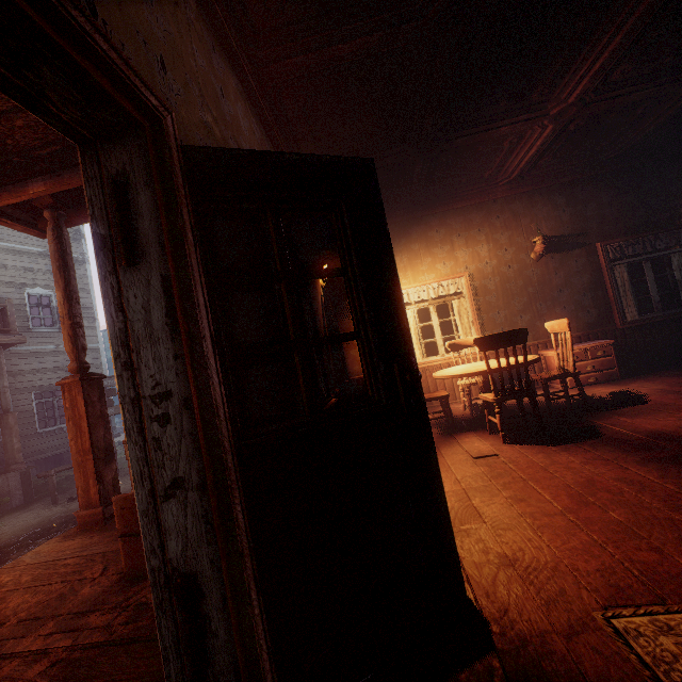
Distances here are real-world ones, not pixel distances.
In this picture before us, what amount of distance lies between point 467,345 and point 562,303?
91.2 inches

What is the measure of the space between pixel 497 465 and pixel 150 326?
317cm

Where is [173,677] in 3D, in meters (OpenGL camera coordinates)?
(-0.56, -1.11, -1.13)

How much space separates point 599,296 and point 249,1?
701 cm

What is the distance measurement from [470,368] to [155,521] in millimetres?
4262

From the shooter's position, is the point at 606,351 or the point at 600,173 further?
the point at 600,173

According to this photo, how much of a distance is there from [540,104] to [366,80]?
2534mm

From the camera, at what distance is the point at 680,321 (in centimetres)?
624

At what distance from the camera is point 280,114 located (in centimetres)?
365

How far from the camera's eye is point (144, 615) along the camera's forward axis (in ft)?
6.60

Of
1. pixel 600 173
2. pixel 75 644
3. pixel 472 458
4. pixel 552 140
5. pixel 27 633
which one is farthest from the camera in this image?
pixel 600 173

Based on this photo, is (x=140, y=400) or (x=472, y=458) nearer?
(x=140, y=400)

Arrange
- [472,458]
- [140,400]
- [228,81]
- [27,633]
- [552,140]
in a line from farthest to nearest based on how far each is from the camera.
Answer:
[552,140]
[472,458]
[228,81]
[27,633]
[140,400]

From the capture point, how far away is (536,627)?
1408 millimetres

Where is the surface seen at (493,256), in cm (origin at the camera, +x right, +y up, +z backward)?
(300, 166, -668)

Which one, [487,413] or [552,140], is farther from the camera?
[552,140]

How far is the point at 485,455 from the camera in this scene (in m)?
3.45

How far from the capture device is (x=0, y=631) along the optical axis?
215cm

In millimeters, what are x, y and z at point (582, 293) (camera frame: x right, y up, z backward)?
(4584, 901, -6477)

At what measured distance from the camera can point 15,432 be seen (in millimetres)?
9930

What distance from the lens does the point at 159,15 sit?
63.7 inches

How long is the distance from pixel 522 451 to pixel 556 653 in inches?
93.2

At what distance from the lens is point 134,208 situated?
3.95ft
